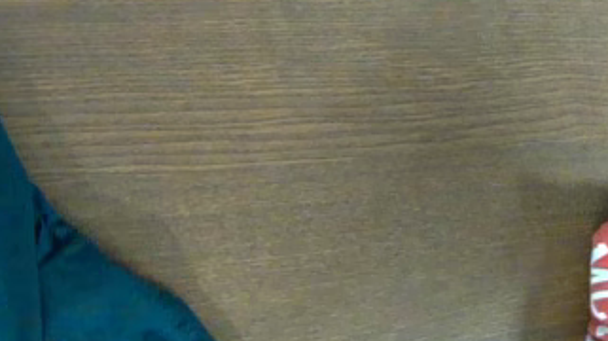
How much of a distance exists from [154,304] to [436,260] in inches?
6.43

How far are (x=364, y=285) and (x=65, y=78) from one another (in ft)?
0.683

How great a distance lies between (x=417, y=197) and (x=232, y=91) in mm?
129

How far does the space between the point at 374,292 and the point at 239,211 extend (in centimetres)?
9.2

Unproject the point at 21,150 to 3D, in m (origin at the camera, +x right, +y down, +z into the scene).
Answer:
(-0.153, -0.011, 0.354)

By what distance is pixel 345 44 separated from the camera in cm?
38.4

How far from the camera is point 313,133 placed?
1.225ft

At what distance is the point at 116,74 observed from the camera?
366 millimetres

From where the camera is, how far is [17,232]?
32.3 centimetres

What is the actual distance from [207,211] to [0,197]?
0.103m

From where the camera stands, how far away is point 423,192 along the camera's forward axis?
37.6 centimetres

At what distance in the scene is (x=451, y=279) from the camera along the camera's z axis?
0.369 meters

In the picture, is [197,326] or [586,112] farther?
[586,112]

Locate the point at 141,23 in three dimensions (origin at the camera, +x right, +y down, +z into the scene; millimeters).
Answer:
(-94, -86, 372)

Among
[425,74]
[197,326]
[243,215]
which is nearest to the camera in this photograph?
[197,326]

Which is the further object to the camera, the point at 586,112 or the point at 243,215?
the point at 586,112

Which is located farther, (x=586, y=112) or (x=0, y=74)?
(x=586, y=112)

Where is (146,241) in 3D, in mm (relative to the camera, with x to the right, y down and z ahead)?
(-86, 39, 354)

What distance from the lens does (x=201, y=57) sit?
14.69 inches

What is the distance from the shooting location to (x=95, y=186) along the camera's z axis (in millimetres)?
356

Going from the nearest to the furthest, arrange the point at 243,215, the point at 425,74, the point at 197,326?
the point at 197,326 < the point at 243,215 < the point at 425,74

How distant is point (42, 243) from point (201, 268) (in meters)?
0.082

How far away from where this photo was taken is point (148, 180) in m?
0.359
